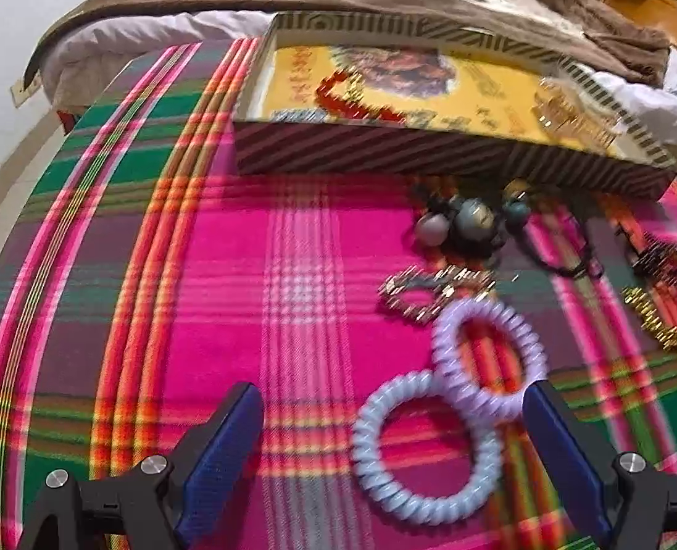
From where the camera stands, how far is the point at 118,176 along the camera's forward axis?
0.662ft

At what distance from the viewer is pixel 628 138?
257 mm

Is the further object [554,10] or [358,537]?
[554,10]

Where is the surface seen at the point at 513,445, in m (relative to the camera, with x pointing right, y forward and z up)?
(0.064, 0.121, -0.065)

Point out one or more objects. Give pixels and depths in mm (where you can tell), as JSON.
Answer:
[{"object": "rhinestone clip", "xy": [431, 287], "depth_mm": 162}, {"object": "pale blue spiral hair tie", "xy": [366, 457]}, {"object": "headband", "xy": [448, 447], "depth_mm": 121}]

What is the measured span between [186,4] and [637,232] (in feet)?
2.518

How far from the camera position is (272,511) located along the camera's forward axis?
106mm

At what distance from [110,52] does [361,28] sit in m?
0.513

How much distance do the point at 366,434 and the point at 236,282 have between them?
0.276ft

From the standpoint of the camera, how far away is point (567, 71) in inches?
12.96

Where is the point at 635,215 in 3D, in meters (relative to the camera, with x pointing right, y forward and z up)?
(0.214, 0.212, 0.045)

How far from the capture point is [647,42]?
30.87 inches

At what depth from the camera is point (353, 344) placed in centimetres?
14.6

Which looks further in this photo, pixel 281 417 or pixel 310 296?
pixel 310 296

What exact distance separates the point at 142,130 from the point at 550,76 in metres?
0.427

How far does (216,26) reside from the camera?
1.739 feet

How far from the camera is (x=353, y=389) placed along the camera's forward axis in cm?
13.5
